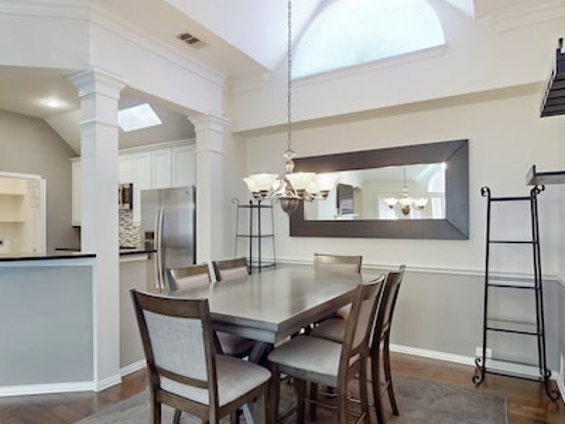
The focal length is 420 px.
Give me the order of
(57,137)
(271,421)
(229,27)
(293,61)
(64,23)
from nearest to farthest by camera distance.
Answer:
(271,421) < (64,23) < (229,27) < (293,61) < (57,137)

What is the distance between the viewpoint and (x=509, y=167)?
385 centimetres

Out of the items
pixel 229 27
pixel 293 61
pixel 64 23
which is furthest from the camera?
pixel 293 61

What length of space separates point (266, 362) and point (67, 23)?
280 centimetres

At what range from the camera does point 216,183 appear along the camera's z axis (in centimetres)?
457

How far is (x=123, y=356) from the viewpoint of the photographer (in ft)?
11.3

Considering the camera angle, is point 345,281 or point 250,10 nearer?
point 345,281

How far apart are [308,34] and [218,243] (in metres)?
2.46

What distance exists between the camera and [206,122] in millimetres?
4486

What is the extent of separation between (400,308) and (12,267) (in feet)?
11.5

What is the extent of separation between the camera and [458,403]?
3.08m

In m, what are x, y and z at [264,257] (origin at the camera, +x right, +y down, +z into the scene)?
(-0.23, 0.55, 4.93)

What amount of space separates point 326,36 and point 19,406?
14.3 feet

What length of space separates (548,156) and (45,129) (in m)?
5.91

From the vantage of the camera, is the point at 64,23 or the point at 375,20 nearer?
the point at 64,23

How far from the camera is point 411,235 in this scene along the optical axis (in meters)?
4.19

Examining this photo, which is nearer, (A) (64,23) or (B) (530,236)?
(A) (64,23)

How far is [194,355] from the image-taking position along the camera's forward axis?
168 centimetres

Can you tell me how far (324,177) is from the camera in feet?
10.1

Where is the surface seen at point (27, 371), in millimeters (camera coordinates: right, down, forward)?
(-1945, 1213, 2910)

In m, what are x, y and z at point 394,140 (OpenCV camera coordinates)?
(1.08, -0.70, 4.32)

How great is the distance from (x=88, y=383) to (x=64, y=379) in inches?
7.3

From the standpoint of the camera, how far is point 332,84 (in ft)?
14.2
